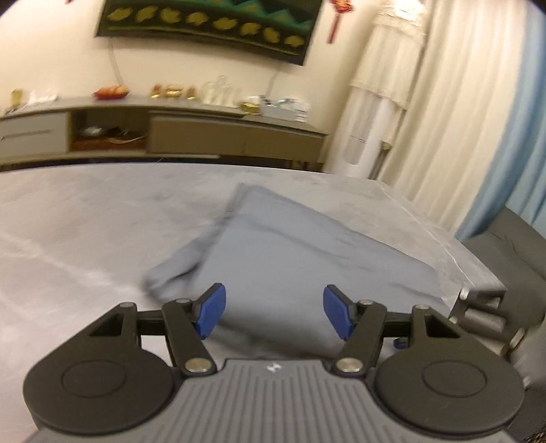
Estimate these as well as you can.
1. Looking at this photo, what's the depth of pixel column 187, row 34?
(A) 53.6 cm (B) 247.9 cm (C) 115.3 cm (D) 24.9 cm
(C)
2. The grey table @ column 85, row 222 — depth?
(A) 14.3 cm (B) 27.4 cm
(B)
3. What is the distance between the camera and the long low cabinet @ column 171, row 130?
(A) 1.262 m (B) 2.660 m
(A)
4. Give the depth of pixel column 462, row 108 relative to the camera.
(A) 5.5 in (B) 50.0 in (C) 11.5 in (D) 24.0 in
(B)
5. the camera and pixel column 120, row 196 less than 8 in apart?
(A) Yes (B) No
(B)
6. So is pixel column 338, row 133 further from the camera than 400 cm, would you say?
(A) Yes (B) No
(B)
